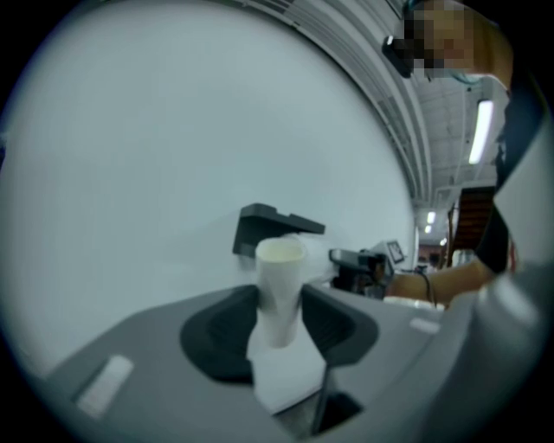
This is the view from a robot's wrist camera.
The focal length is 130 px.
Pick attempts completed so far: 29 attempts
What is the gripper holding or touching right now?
The gripper is holding a white cylindrical object that looks like a tube or cup.
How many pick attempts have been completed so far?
So far, 29 attempts have been completed.
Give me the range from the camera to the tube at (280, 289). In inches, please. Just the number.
3.3
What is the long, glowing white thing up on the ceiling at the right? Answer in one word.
Light
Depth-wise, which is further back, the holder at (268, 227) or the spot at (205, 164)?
holder at (268, 227)
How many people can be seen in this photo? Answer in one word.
One
